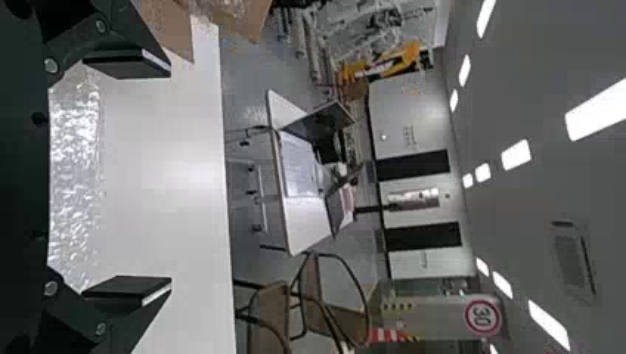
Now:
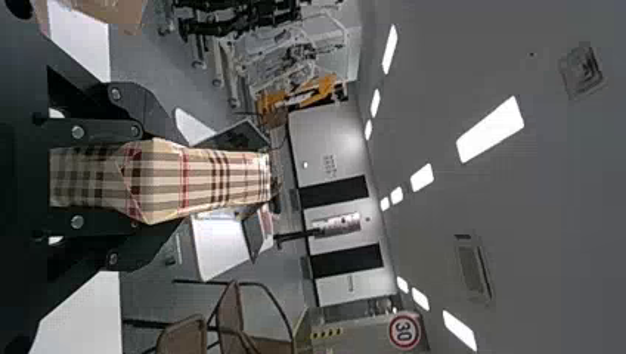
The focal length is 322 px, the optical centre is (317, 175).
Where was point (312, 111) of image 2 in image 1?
[393, 81]
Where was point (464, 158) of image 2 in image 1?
[574, 136]
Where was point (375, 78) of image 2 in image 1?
[466, 43]
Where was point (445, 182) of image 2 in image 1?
[545, 162]
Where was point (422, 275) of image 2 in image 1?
[508, 260]
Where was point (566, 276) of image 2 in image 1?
out of view
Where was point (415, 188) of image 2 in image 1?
[507, 166]
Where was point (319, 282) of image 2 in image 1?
[392, 256]
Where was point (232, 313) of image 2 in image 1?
[312, 282]
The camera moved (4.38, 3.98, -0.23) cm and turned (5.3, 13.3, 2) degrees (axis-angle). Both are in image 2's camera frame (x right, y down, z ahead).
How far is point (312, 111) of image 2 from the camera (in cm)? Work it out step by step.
Same point in image 1: (393, 81)
Lens distortion: small
Without the rotation = (393, 81) rotated by (-5.3, -13.3, -2) degrees = (313, 113)
Shift in y = 113 - 111 = 2 px, too small to triangulate
Depth ≈ 849.3 cm
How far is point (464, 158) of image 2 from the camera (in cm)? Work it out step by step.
Same point in image 1: (574, 136)
Lens distortion: small
Without the rotation = (574, 136) rotated by (-5.3, -13.3, -2) degrees = (467, 163)
Shift in y = 163 - 158 = 5 px, too small to triangulate
Depth ≈ 354.0 cm
